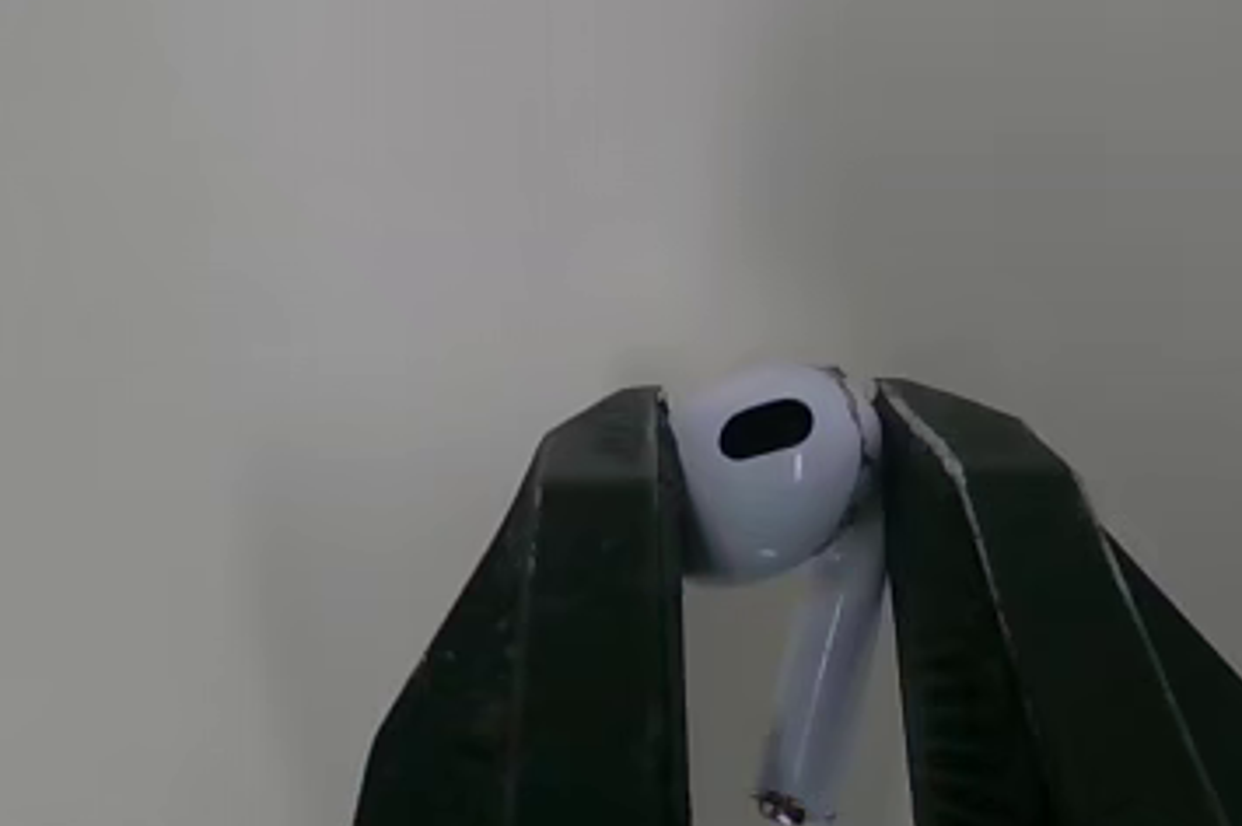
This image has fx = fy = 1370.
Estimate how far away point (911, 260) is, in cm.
10.2
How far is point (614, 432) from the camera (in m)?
0.088
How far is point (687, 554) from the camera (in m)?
0.095
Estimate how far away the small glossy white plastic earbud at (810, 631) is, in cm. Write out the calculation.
Real size ≈ 3.1 cm
Edge pixels: (766, 368), (836, 786)
Apparent size = √((836 − 766)² + (786 − 368)²) = 424 px
Depth = focal length × real size ÷ apparent size = 1370 × 3.1 ÷ 424 = 10.0 cm
